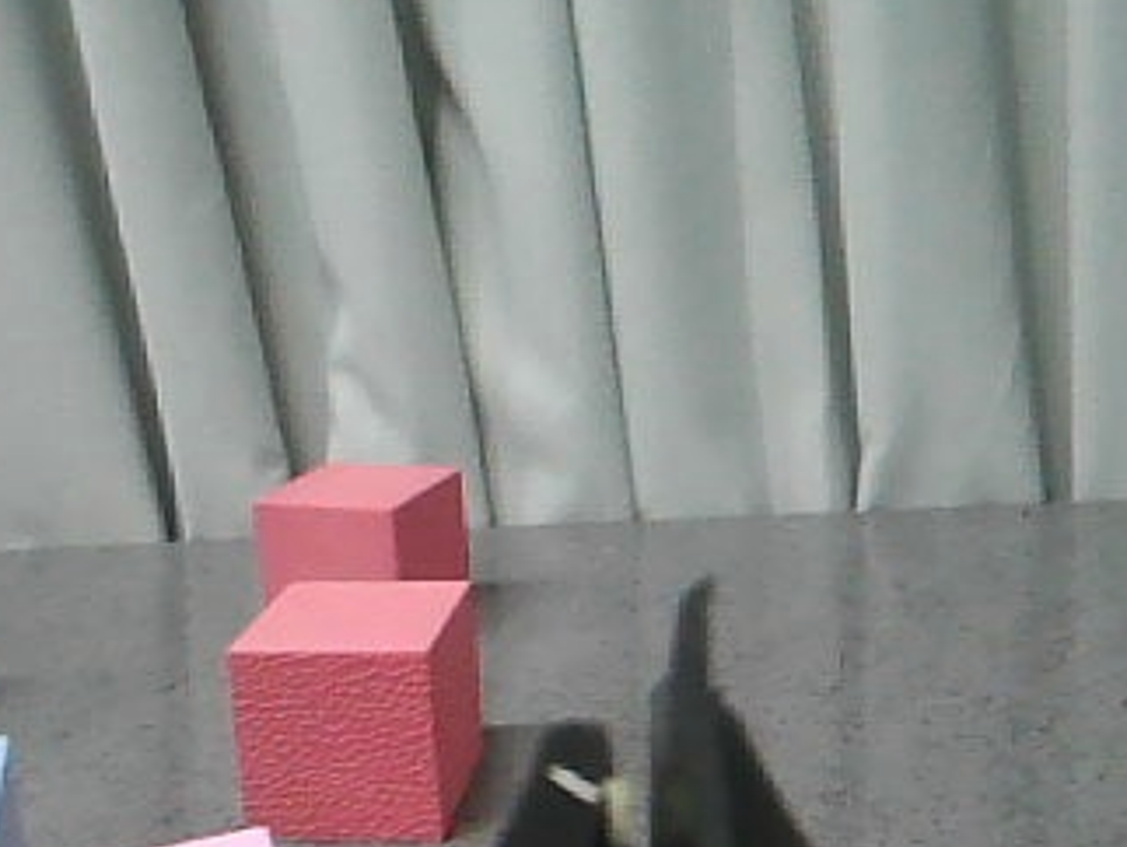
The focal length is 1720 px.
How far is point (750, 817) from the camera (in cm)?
9.7
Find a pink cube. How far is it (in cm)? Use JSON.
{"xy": [355, 670], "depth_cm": 49.6}
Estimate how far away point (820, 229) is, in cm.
79.2
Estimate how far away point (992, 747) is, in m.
0.551
